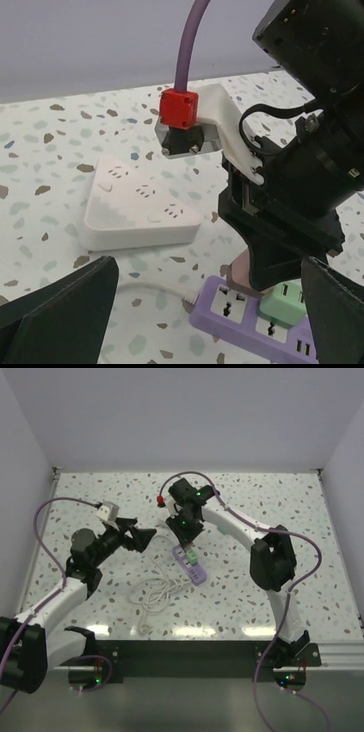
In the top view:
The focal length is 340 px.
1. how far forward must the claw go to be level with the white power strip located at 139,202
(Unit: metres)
0.18
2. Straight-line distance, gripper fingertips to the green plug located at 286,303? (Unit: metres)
0.19
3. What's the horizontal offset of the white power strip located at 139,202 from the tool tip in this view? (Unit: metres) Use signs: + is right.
-0.09
